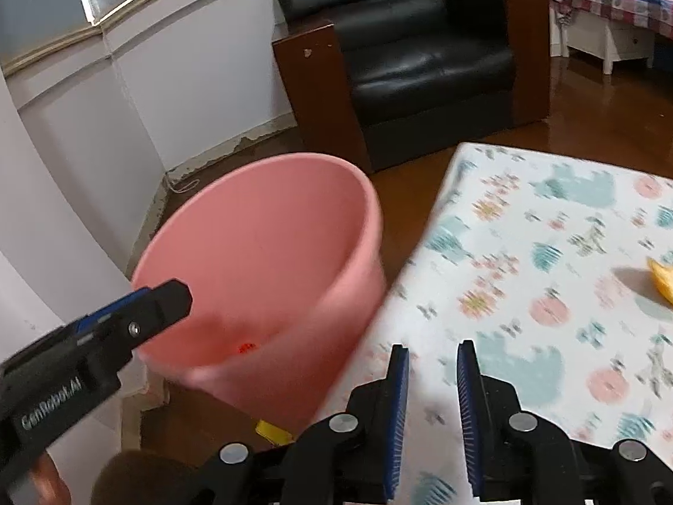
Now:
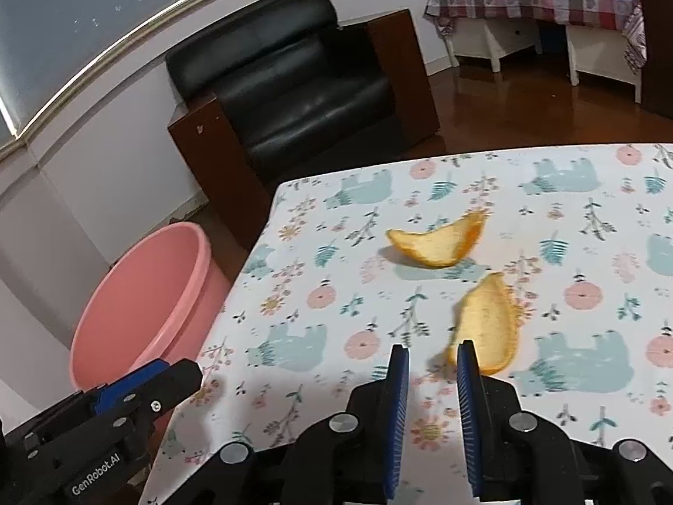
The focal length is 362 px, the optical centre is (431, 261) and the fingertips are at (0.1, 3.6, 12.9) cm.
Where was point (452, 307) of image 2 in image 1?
out of view
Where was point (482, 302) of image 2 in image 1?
out of view
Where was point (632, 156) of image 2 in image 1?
out of view
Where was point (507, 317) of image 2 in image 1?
out of view
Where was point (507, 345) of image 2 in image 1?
out of view
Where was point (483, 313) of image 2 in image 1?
out of view
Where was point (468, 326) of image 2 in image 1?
out of view
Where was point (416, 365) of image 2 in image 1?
[663, 417]
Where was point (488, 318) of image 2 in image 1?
out of view
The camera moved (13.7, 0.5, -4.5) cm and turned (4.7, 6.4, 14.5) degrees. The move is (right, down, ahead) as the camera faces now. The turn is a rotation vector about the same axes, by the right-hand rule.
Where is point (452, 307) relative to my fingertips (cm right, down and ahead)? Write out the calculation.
In image 1: out of view, so can't triangulate
Estimated depth ~ 22.6 cm
Right of the camera = (x - centre x) * depth / focal length = (452 - 431) * 22.6 / 362 = 1.3 cm
Down from the camera = (y - centre y) * depth / focal length = (307 - 261) * 22.6 / 362 = 2.9 cm
From the fingertips = (right, down, depth) - fingertips = (1.3, 2.9, 22.6) - (0.1, 3.6, 12.9) = (1.2, -0.7, 9.7) cm
Is that point where the fingertips would close? no
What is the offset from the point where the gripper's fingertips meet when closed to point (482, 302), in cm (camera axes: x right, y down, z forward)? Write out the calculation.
In image 1: out of view, so can't triangulate
Estimated depth ~ 20.7 cm
Right of the camera = (x - centre x) * depth / focal length = (482 - 431) * 20.7 / 362 = 2.9 cm
Down from the camera = (y - centre y) * depth / focal length = (302 - 261) * 20.7 / 362 = 2.3 cm
From the fingertips = (right, down, depth) - fingertips = (2.9, 2.3, 20.7) - (0.1, 3.6, 12.9) = (2.8, -1.3, 7.8) cm
Is that point where the fingertips would close? no
